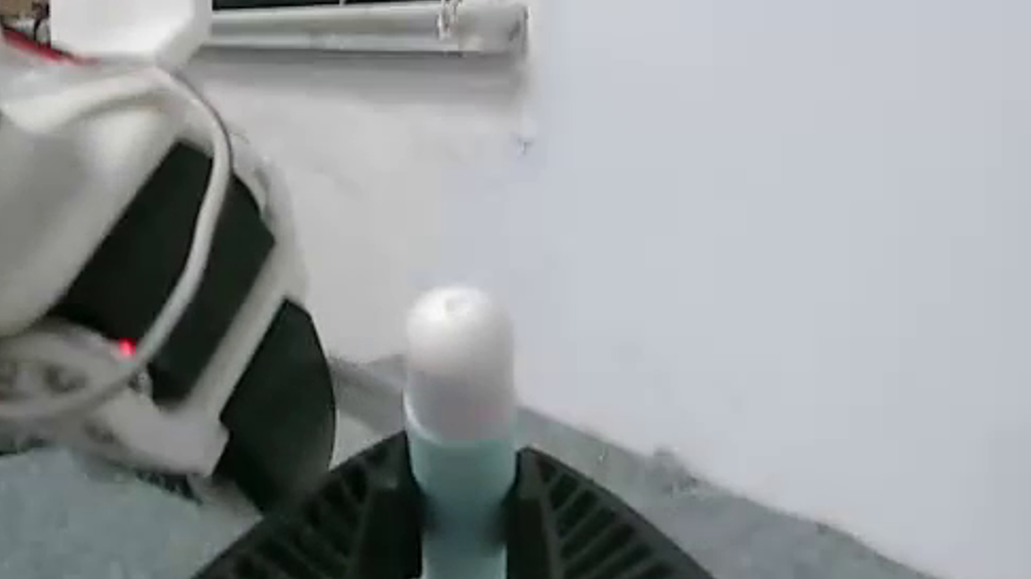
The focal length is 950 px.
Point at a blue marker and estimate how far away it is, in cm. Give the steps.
Pixel: (459, 338)
Edge pixels: (414, 475), (514, 475)
Span in pixels = 514 − 414 = 100 px
Real span ≈ 1.2 cm
Distance from the camera = focal length × real span / span in pixels = 950 × 1.2 / 100 = 11.4 cm
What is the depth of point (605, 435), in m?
0.568
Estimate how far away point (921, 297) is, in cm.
43.0
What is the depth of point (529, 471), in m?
0.118
